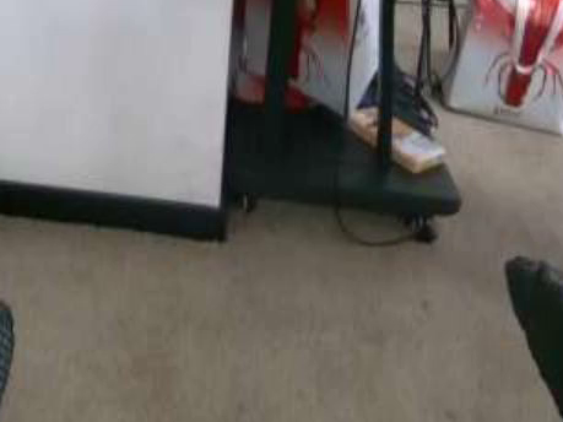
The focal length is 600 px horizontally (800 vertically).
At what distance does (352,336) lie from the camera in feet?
2.869

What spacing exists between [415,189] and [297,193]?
0.671 ft

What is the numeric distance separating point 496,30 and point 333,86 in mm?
545

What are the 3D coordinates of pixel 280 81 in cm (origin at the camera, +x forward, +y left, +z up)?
(102.0, 0.3, 16.0)

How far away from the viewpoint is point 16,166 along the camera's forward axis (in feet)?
3.052

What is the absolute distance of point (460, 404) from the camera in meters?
0.815

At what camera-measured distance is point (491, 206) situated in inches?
48.52

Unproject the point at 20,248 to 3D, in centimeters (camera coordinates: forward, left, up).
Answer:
(89.7, 40.8, -4.5)

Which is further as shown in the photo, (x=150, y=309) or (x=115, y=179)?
(x=115, y=179)

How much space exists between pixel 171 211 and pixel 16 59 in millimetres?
296

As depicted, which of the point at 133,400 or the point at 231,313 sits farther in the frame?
the point at 231,313

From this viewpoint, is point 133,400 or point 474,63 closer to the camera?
point 133,400

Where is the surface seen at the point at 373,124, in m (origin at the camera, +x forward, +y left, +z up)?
(1.187, -0.175, 0.121)

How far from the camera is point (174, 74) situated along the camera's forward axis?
35.09 inches

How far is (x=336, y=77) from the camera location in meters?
1.130

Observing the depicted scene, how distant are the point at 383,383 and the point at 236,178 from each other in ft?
1.194

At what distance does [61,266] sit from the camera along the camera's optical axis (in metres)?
0.883

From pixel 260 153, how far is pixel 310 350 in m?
0.329

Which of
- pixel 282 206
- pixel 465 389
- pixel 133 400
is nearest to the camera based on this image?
pixel 133 400

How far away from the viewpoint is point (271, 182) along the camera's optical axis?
102.6 cm

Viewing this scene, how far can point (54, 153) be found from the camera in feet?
3.036

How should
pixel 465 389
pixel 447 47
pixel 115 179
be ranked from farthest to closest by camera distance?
1. pixel 447 47
2. pixel 115 179
3. pixel 465 389

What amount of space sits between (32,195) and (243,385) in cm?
44.0
